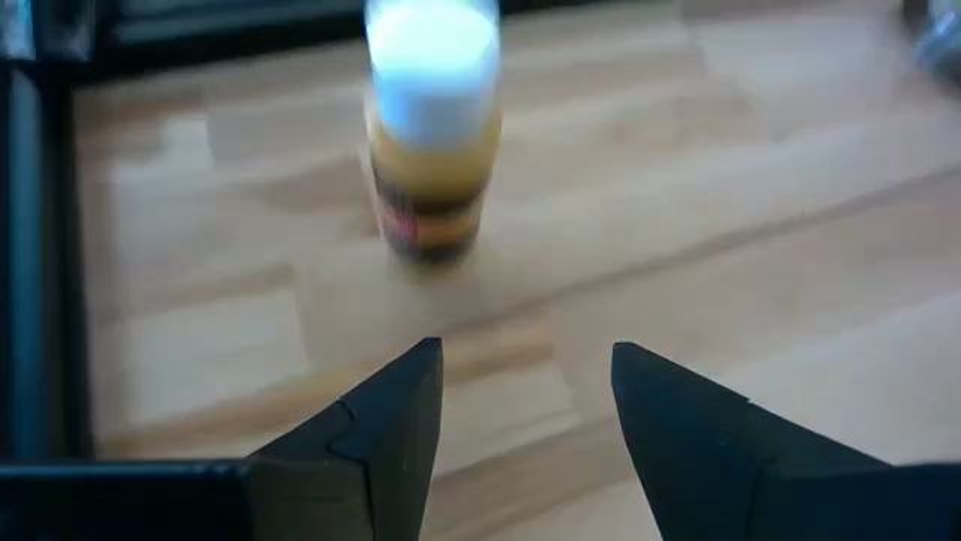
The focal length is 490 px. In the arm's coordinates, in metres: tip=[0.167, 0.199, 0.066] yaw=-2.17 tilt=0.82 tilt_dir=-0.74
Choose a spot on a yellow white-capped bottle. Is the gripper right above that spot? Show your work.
Yellow white-capped bottle: pixel (431, 36)
Spot straight below the gripper: (488, 413)
Gap right in the image ≈ -0.027 m
Gap up in the image ≈ 0.053 m
Image right, in the arm's axes = (cos(yaw), sin(yaw)) = (cos(-2.17), sin(-2.17)) = (-0.564, -0.826)
Image up, in the arm's axes = (-sin(yaw), cos(yaw)) = (0.826, -0.564)
Move = gap right × image right + gap up × image up = -0.027 × (-0.564, -0.826) + 0.053 × (0.826, -0.564) = (0.059, -0.008) m
New position = tip + move = (0.167, 0.199) + (0.059, -0.008) = (0.226, 0.191) m
Distance to move = √(0.059² + (-0.008)²) = 0.060 m
Lined up (within 0.02 m)? 0.060 ≥ 0.02, so no
